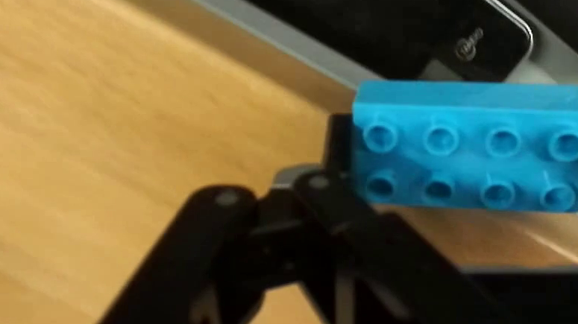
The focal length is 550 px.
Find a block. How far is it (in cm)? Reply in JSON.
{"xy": [475, 169], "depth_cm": 15.4}
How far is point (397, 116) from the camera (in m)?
0.149
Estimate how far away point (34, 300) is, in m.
0.229
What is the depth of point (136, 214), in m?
0.207
